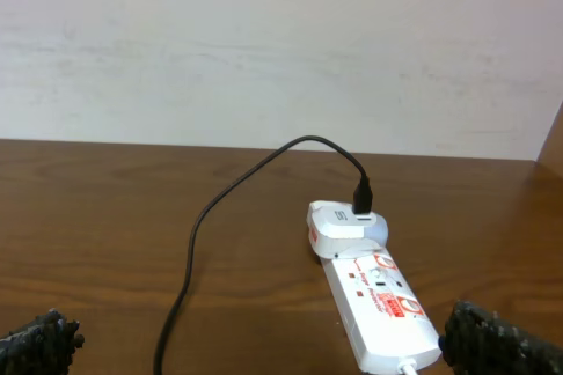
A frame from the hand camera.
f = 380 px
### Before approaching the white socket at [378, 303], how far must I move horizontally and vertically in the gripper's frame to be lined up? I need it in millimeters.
The gripper should go 103 millimeters to the right and 122 millimeters down.

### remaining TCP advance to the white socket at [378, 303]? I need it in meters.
0.168 meters.

